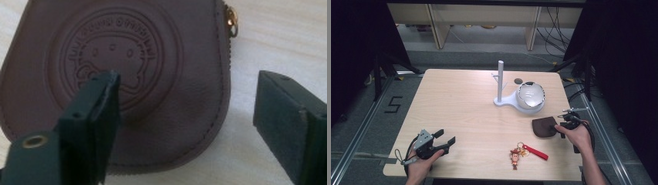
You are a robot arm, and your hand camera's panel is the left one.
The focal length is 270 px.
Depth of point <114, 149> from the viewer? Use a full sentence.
From the viewpoint of this photo, point <114, 149> is 10.1 cm away.
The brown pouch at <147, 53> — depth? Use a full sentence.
The brown pouch at <147, 53> is at a depth of 11.6 cm.
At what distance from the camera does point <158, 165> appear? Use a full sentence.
From where the picture was taken, point <158, 165> is about 10.9 cm away.
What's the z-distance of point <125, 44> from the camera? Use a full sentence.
The distance between the lens and point <125, 44> is 11.9 cm.
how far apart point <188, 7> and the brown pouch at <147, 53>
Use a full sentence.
The actual distance between point <188, 7> and the brown pouch at <147, 53> is close to 2.9 cm.
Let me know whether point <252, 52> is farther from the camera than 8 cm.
yes
